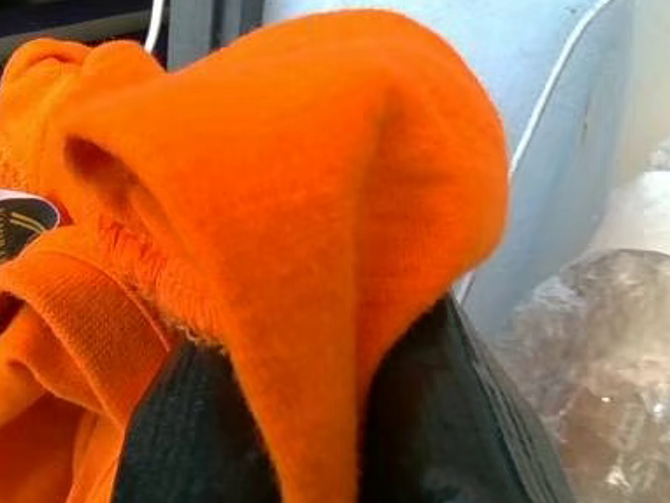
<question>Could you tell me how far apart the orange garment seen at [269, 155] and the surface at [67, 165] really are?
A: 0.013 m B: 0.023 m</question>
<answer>B</answer>
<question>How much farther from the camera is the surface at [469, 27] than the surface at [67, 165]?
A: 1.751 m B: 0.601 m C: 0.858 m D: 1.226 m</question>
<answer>B</answer>
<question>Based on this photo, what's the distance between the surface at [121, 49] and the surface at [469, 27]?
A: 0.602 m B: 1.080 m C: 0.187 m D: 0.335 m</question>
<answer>A</answer>
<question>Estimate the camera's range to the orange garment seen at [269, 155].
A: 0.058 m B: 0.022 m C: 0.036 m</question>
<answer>A</answer>
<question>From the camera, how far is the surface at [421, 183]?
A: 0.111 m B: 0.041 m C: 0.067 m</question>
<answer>C</answer>
